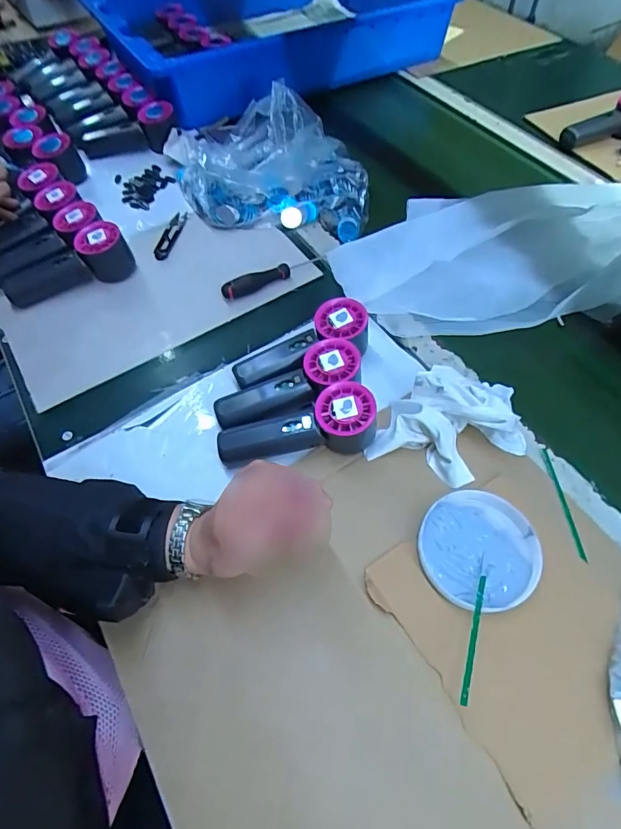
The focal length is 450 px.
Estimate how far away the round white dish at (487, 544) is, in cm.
39.3
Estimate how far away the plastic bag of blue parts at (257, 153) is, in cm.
65.9
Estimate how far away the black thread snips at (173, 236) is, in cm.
63.4
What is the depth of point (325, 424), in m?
0.414
